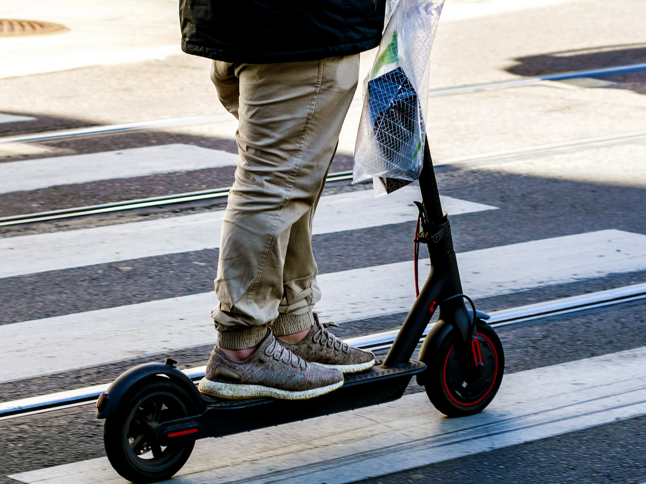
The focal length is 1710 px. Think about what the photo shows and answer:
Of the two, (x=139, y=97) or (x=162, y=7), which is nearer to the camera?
(x=139, y=97)

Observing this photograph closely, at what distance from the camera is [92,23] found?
1164cm

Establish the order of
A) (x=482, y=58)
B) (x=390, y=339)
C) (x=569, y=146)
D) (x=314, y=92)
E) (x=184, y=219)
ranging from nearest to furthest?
(x=314, y=92) → (x=390, y=339) → (x=184, y=219) → (x=569, y=146) → (x=482, y=58)

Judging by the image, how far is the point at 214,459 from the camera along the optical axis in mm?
4291

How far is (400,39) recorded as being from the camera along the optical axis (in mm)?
4170

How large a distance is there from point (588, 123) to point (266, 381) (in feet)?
15.9

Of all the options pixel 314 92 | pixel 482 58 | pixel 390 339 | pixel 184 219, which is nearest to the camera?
pixel 314 92

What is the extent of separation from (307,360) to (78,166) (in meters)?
3.58

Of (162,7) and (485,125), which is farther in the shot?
(162,7)

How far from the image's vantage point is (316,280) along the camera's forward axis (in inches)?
185

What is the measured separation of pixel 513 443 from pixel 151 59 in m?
6.65

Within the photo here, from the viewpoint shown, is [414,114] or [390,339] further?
[390,339]

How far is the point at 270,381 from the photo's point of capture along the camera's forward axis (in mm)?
4127

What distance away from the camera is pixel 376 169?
4.20 metres

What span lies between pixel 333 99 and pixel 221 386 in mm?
737

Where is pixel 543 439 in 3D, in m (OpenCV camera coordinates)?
(0.57, 0.51, 4.41)

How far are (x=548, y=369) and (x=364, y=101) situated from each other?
3.89 feet

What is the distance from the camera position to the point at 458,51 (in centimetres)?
1093

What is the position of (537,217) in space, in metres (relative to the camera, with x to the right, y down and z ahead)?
(0.84, -0.10, 6.73)

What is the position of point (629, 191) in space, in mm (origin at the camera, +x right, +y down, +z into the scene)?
(1292, -214, 7189)

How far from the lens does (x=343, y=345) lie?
14.3ft

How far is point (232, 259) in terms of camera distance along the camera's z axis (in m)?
4.06

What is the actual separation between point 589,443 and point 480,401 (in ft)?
1.14
